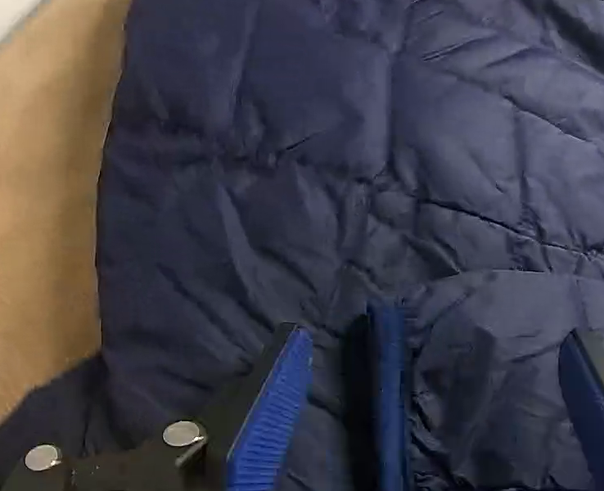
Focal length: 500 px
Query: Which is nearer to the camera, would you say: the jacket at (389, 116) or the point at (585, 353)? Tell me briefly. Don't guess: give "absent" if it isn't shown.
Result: The closer one is the point at (585, 353).
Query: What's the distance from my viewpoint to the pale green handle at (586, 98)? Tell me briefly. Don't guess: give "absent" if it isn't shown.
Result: absent
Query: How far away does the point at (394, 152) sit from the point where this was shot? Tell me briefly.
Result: Roughly 19.1 cm from the viewpoint.
